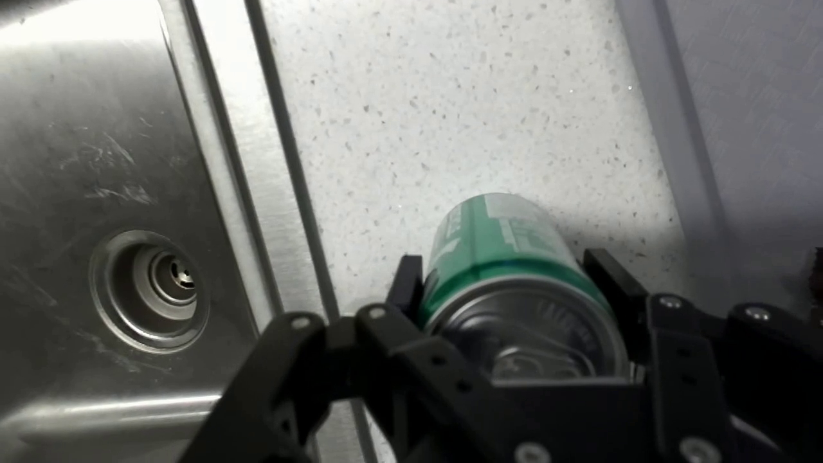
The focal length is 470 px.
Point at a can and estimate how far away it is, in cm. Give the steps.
Location: (515, 304)
Edge pixels: (424, 294), (592, 282)
Apparent size = √((592 − 424)² + (294 − 282)²) = 168 px
True size ≈ 4.7 cm
Distance = focal length × true size / apparent size = 470 × 4.7 / 168 = 13.1 cm
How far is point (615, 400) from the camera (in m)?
0.091
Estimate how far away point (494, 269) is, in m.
0.129
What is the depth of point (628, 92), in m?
0.198
